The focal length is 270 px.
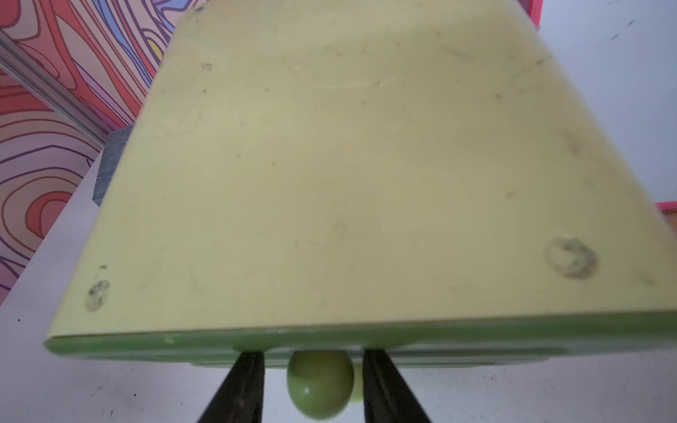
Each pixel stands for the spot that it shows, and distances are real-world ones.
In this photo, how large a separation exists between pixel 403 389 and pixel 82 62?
0.671 m

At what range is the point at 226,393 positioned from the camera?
0.069 meters

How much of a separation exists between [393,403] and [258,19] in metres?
0.183

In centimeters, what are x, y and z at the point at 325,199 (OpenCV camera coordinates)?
(-0.5, -0.3, 8.7)

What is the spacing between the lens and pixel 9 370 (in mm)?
332

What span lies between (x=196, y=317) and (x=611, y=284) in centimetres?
10.3

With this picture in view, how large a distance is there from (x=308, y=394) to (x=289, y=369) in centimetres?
1.1

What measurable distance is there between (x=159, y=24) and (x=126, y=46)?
0.086m

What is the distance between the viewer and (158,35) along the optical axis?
0.396 metres

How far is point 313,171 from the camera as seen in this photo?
0.305 ft

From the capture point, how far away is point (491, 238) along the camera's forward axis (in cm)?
7.4

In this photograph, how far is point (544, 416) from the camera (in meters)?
0.226

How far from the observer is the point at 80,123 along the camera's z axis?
0.524 metres

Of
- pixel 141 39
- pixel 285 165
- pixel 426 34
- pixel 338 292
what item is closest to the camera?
pixel 338 292

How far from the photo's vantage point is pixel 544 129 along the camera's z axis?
0.089m

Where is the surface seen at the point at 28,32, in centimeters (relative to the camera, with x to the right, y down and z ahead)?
(-51.8, -27.9, 40.2)

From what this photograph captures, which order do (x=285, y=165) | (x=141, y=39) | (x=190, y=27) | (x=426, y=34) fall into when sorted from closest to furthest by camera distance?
(x=285, y=165)
(x=426, y=34)
(x=190, y=27)
(x=141, y=39)

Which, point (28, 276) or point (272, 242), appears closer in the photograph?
point (272, 242)

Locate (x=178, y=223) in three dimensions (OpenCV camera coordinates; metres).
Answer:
(-0.059, 0.004, 0.093)

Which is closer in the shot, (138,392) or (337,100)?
(337,100)

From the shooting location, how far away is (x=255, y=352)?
0.270 feet

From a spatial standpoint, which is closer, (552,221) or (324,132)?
(552,221)

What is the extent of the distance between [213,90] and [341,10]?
0.253ft
